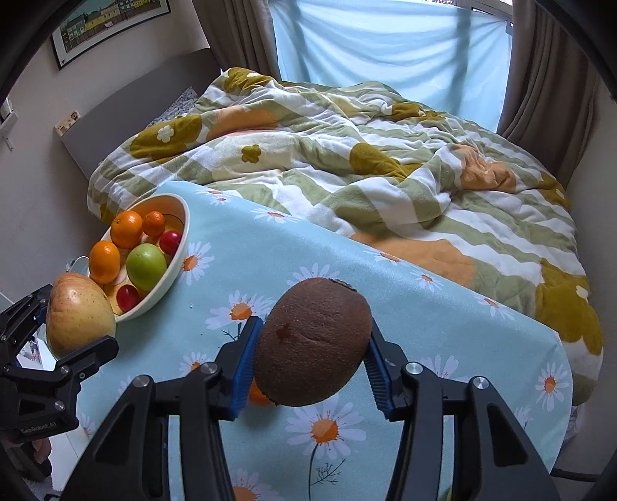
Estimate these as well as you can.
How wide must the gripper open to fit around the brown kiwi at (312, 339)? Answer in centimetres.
4.6 cm
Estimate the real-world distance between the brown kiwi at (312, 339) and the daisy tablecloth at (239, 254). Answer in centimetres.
I get 18.8 cm.
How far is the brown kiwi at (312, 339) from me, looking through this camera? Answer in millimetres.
Looks like 92 mm.
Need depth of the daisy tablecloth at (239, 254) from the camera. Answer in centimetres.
I'd say 25.8 cm.
